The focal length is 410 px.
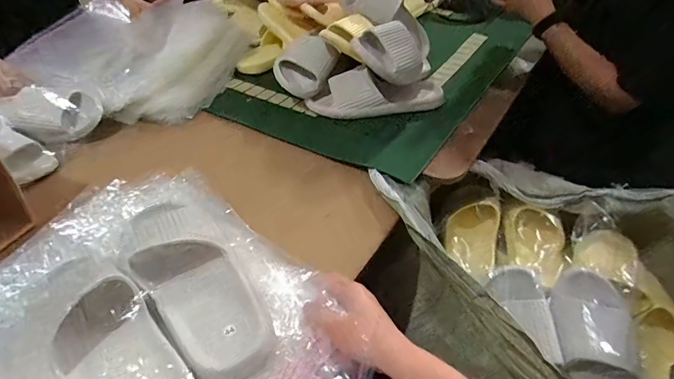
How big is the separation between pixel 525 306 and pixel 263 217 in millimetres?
415

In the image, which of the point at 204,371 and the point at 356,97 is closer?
the point at 204,371

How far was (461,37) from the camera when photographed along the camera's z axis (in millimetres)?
1256

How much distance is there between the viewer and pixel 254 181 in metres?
0.70

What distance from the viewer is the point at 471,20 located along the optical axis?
1.27 metres

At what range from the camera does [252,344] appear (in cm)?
43.8

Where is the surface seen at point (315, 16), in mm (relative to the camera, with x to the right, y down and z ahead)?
(-48, -381, 908)

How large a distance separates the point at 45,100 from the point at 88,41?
264mm

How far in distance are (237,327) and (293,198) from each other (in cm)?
25.2

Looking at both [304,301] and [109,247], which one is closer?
[304,301]

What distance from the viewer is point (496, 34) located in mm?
1171

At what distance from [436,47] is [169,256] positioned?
1.09 metres

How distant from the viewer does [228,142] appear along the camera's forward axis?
0.79 meters

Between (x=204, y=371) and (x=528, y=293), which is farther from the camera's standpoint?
(x=528, y=293)

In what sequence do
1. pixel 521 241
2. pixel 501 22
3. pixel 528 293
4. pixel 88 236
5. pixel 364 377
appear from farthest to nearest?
pixel 501 22, pixel 521 241, pixel 528 293, pixel 88 236, pixel 364 377

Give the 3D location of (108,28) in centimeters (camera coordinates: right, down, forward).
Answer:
(-54.8, -38.7, 98.9)

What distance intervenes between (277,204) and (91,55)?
57.8 cm

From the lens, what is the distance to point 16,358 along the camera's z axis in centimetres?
42.2

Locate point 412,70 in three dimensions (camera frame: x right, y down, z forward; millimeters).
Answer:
(142, -223, 770)

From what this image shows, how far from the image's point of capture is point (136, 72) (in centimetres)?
83.4

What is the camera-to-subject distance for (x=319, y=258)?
1.900ft

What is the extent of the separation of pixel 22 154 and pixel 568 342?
0.90 m

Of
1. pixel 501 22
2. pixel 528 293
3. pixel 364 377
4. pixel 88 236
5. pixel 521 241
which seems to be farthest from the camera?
pixel 501 22
